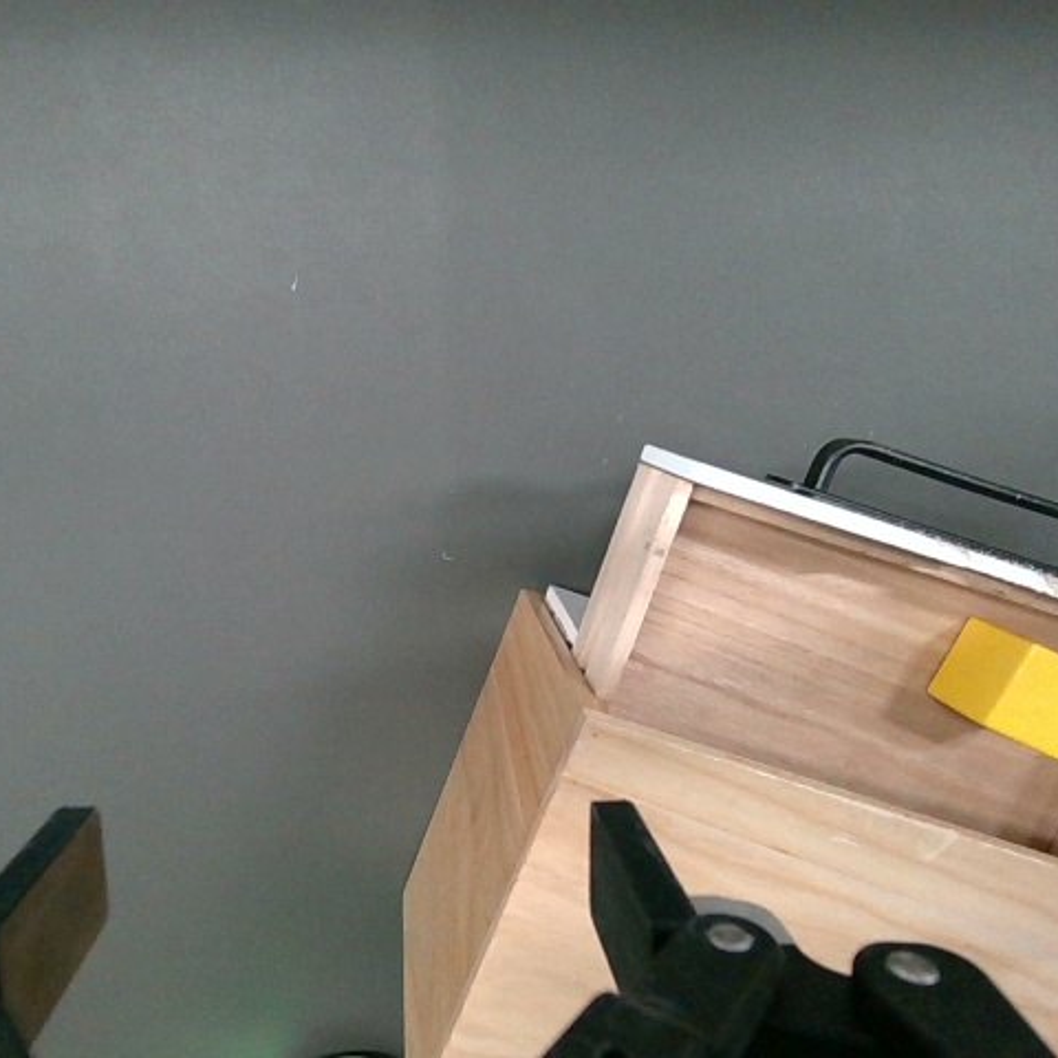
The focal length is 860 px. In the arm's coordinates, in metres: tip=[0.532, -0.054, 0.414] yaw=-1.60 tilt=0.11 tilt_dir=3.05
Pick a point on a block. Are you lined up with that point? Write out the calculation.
Block: pixel (1015, 686)
Going straight down, the gripper lands at: (392, 506)
Error right in the image ≈ 0.313 m
Error up in the image ≈ -0.068 m
Image right, in the arm's axes = (cos(yaw), sin(yaw)) = (cos(-1.60), sin(-1.60)) = (-0.029, -1.000)
Image up, in the arm's axes = (-sin(yaw), cos(yaw)) = (1.000, -0.029)
Move = error right · image right + error up · image up = 0.313 · (-0.029, -1.000) + (-0.068) · (1.000, -0.029) = (-0.077, -0.311) m
Goal = tip + move = (0.532, -0.054) + (-0.077, -0.311) = (0.455, -0.365) m
Length of the move = √((-0.077)² + (-0.311)²) = 0.320 m
Lined up (within 0.02 m)? 0.320 ≥ 0.02, so no
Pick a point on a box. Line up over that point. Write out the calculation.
Box: pixel (521, 882)
Going straight down, the gripper lands at: (392, 506)
Error right in the image ≈ 0.062 m
Error up in the image ≈ -0.148 m
Image right, in the arm's axes = (cos(yaw), sin(yaw)) = (cos(-1.60), sin(-1.60)) = (-0.029, -1.000)
Image up, in the arm's axes = (-sin(yaw), cos(yaw)) = (1.000, -0.029)
Move = error right · image right + error up · image up = 0.062 · (-0.029, -1.000) + (-0.148) · (1.000, -0.029) = (-0.150, -0.058) m
Goal = tip + move = (0.532, -0.054) + (-0.150, -0.058) = (0.382, -0.112) m
Length of the move = √((-0.150)² + (-0.058)²) = 0.161 m
Already lined up (within 0.02 m)? 0.161 ≥ 0.02, so no
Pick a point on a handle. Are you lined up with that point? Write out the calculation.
Handle: pixel (948, 474)
Going straight down, the gripper lands at: (392, 506)
Error right in the image ≈ 0.281 m
Error up in the image ≈ 0.036 m
Image right, in the arm's axes = (cos(yaw), sin(yaw)) = (cos(-1.60), sin(-1.60)) = (-0.029, -1.000)
Image up, in the arm's axes = (-sin(yaw), cos(yaw)) = (1.000, -0.029)
Move = error right · image right + error up · image up = 0.281 · (-0.029, -1.000) + 0.036 · (1.000, -0.029) = (0.028, -0.282) m
Goal = tip + move = (0.532, -0.054) + (0.028, -0.282) = (0.560, -0.336) m
Length of the move = √(0.028² + (-0.282)²) = 0.283 m
Lined up (within 0.02 m)? 0.283 ≥ 0.02, so no
